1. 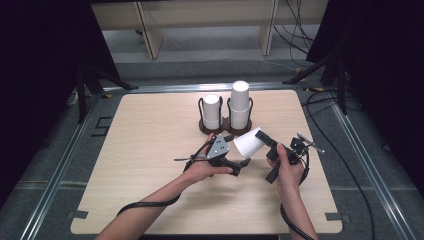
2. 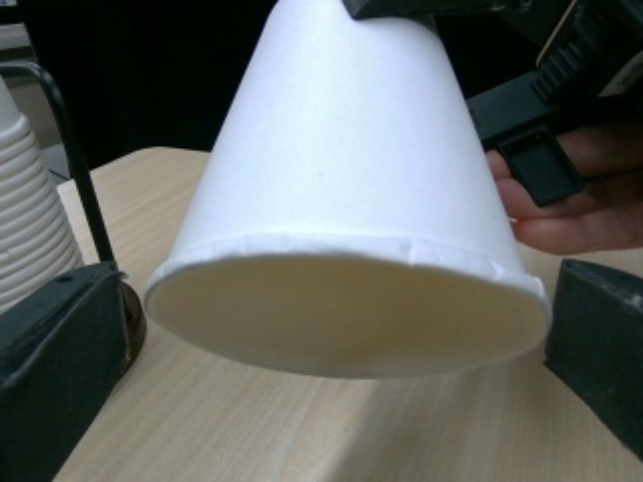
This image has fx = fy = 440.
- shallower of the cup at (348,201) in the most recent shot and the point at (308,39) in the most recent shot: The cup at (348,201) in the most recent shot.
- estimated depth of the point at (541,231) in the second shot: 0.156 m.
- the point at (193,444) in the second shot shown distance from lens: 0.162 m.
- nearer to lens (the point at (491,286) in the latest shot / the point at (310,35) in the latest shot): The point at (491,286) in the latest shot.
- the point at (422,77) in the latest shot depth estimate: 0.094 m.
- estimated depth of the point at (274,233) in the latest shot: 0.067 m.
